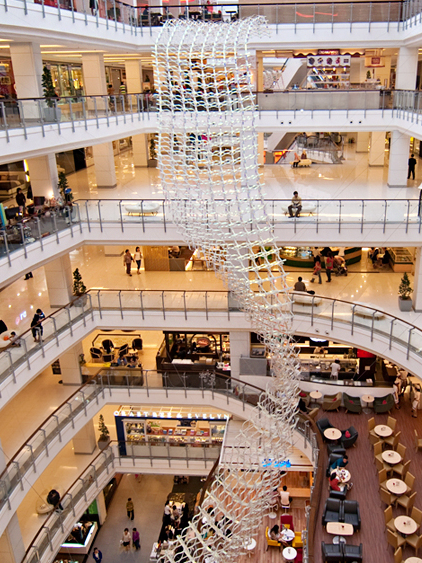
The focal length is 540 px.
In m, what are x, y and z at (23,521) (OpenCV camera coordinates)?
(-5.06, 6.47, 15.05)

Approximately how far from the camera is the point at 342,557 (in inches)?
409

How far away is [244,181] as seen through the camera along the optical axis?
7965 millimetres

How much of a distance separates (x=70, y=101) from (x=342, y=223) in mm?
8079

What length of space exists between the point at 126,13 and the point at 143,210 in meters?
7.27

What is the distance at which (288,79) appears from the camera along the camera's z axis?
23878mm

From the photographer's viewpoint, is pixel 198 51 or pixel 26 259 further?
pixel 26 259

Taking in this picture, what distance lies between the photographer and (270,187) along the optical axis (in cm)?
1915

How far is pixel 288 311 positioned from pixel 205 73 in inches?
166

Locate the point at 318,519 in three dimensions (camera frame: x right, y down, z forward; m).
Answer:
(2.29, 5.04, 11.64)

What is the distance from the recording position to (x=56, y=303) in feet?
56.7

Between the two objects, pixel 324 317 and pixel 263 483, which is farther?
pixel 324 317

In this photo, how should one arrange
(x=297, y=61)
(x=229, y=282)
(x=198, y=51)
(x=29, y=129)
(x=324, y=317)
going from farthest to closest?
(x=297, y=61), (x=324, y=317), (x=29, y=129), (x=229, y=282), (x=198, y=51)

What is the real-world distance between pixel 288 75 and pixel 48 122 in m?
14.0

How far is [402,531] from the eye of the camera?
10480 mm

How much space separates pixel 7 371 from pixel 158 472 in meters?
7.57

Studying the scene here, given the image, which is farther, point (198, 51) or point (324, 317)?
point (324, 317)

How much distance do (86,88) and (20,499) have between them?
14.3m

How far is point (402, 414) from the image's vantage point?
1509 centimetres

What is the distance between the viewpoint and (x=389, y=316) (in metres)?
13.9

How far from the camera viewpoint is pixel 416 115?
15184 mm

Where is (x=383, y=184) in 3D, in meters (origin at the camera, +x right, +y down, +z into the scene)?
(6.25, -3.52, 19.28)

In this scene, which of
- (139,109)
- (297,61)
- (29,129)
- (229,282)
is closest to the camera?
(229,282)
